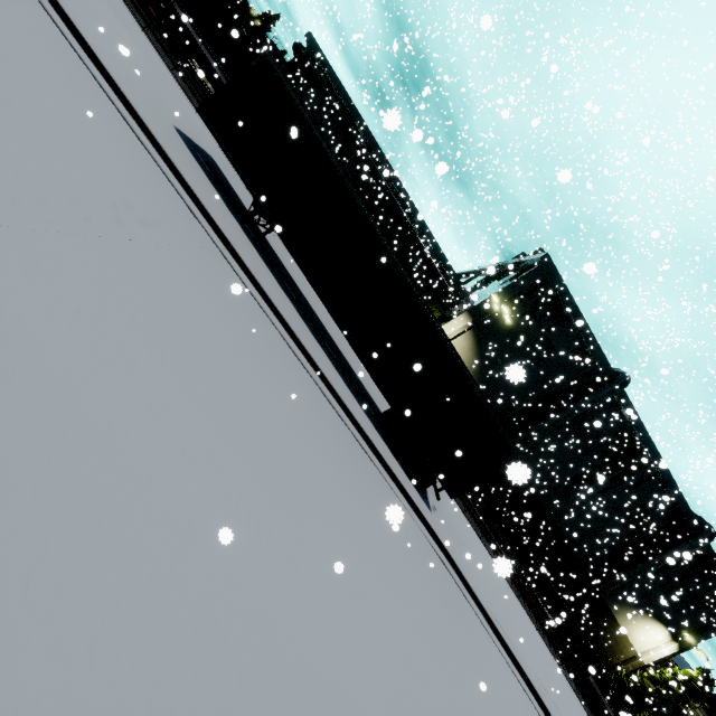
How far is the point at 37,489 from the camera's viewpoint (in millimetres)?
2670

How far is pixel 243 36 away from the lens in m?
21.2

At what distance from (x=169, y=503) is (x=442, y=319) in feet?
103

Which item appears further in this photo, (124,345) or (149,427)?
(124,345)

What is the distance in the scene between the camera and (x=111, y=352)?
406cm

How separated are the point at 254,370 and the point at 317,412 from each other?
2.38 meters

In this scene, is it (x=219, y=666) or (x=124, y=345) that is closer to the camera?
(x=219, y=666)

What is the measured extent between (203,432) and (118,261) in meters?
2.80

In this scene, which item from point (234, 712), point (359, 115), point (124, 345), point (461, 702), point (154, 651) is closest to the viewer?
point (154, 651)

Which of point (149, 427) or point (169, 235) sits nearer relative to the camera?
point (149, 427)

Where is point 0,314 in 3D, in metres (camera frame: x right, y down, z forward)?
(-3.16, -0.38, 3.17)

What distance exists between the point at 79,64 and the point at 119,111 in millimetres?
1058

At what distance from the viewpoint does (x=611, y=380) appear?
30688 millimetres

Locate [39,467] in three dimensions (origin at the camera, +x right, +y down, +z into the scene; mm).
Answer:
(-2454, 841, 2760)

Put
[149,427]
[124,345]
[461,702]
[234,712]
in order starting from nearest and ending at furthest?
[234,712] < [149,427] < [124,345] < [461,702]

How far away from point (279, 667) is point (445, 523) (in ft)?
37.9

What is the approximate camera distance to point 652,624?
3612 cm

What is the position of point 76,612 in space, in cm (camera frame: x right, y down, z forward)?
(-193, 174, 245)

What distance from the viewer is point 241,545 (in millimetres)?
4152

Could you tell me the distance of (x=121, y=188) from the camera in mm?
6484

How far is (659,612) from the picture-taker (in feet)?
117

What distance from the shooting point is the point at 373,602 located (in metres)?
6.11

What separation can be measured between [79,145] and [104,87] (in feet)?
12.7
